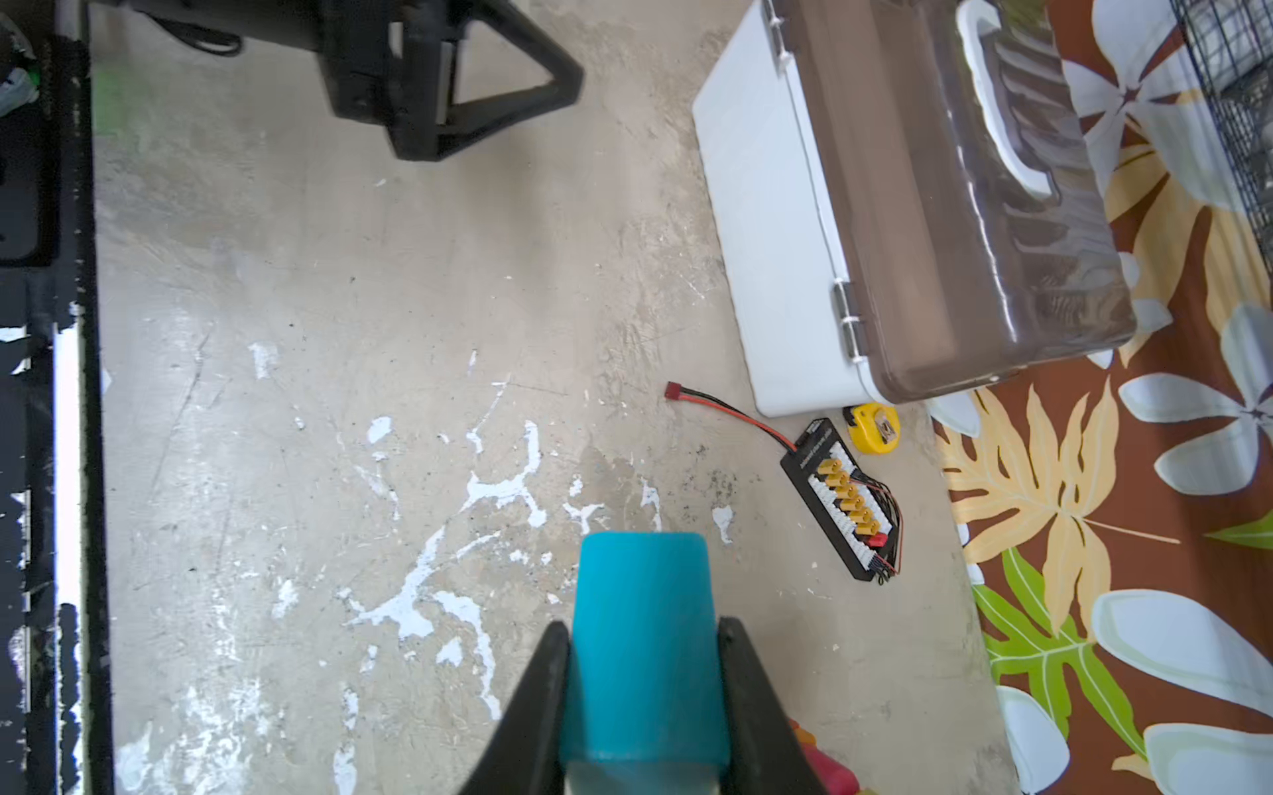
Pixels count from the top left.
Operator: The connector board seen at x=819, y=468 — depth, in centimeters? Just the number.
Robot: 43
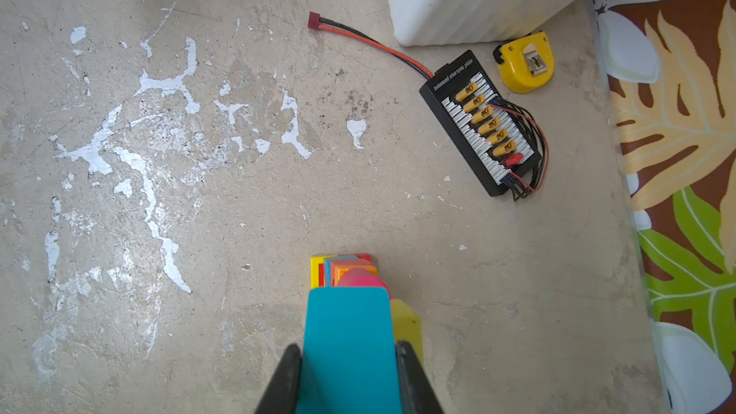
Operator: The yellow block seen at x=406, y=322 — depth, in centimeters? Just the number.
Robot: 14
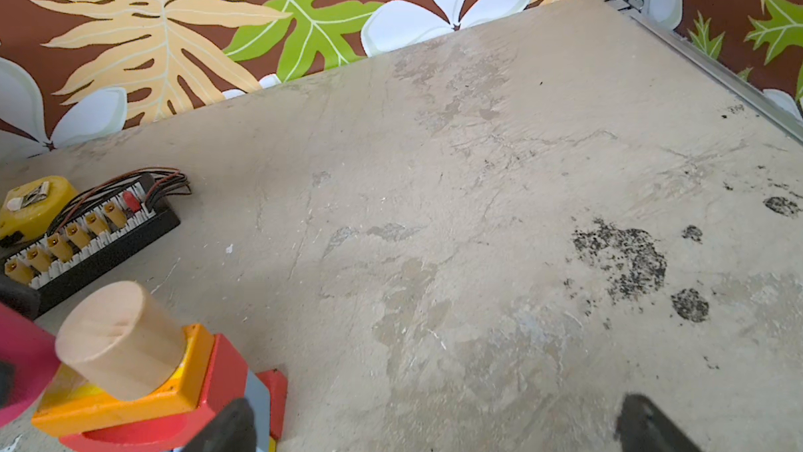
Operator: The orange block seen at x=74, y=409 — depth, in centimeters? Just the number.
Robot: 17
